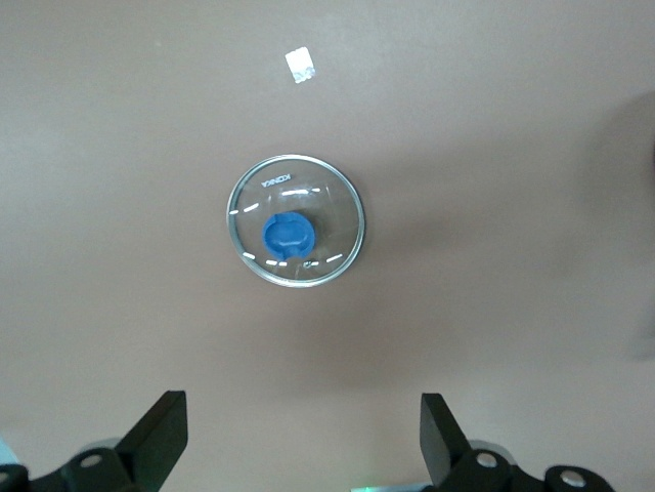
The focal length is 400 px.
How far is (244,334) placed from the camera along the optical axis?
1.851 ft

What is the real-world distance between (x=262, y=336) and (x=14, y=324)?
1.273 ft

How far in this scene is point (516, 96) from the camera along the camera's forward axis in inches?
16.51

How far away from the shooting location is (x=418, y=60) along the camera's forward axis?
0.417 m

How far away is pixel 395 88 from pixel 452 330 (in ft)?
1.026

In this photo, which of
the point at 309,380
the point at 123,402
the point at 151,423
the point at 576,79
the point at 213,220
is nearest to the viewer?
the point at 151,423

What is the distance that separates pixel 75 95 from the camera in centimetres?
46.6

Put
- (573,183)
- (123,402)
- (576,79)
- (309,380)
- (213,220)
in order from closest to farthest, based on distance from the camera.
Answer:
(576,79), (573,183), (213,220), (309,380), (123,402)

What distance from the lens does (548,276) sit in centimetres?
48.7

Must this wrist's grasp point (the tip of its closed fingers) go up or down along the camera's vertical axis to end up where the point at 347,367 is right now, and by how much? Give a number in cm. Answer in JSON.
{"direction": "down", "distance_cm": 10.5}

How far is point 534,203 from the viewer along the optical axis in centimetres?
45.7

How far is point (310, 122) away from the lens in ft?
1.478

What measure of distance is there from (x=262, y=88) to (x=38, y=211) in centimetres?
35.2

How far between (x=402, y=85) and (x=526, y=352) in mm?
378

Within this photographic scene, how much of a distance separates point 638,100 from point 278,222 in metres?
0.399

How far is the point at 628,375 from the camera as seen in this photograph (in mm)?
525

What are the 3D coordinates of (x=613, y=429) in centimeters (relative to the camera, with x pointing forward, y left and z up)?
(55.9, -40.2, -25.5)

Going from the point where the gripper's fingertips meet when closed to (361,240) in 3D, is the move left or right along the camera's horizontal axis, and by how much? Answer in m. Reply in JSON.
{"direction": "right", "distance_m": 0.049}

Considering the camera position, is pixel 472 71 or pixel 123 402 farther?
pixel 123 402

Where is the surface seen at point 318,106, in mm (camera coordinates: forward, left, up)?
(443, 13, 161)

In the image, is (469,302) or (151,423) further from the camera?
(469,302)

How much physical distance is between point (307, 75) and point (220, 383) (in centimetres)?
45.2

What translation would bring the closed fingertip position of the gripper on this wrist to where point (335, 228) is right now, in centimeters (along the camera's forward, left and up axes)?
(32.7, -1.6, 9.0)

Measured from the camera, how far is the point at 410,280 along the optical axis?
1.667 ft

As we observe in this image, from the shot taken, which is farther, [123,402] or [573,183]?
[123,402]

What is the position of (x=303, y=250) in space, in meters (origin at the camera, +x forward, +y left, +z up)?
(0.454, 0.031, 0.000)

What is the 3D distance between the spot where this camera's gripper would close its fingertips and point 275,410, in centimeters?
48.7
